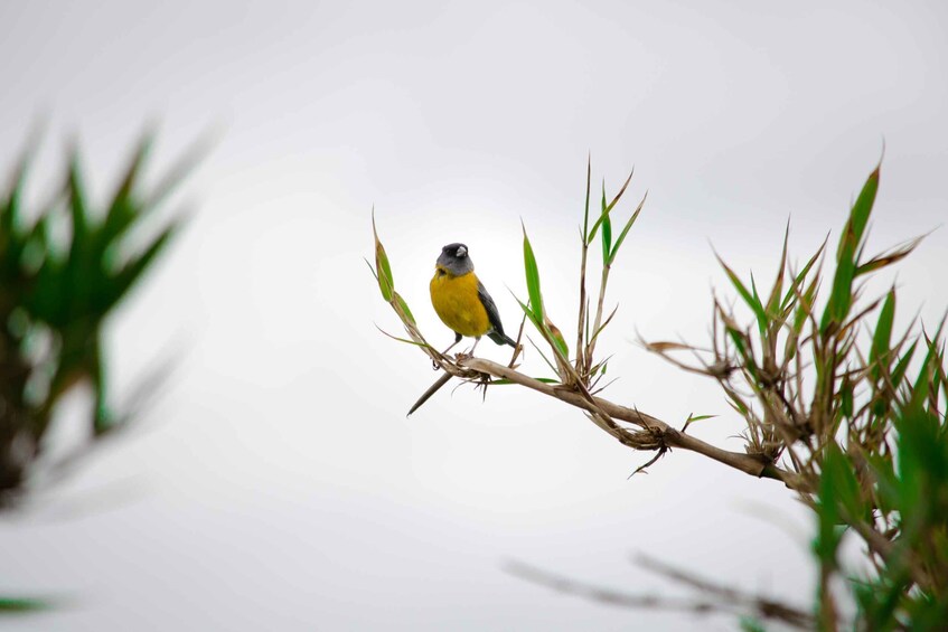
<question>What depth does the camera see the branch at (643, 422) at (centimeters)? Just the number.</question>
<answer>104</answer>
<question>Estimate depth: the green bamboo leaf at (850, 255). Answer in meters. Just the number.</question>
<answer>1.01</answer>
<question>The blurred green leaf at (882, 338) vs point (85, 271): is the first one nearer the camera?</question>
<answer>no</answer>
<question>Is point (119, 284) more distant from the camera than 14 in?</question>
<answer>yes</answer>
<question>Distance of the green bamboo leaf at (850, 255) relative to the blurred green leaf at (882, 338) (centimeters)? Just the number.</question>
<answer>11</answer>
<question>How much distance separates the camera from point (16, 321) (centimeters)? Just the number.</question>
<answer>80</answer>
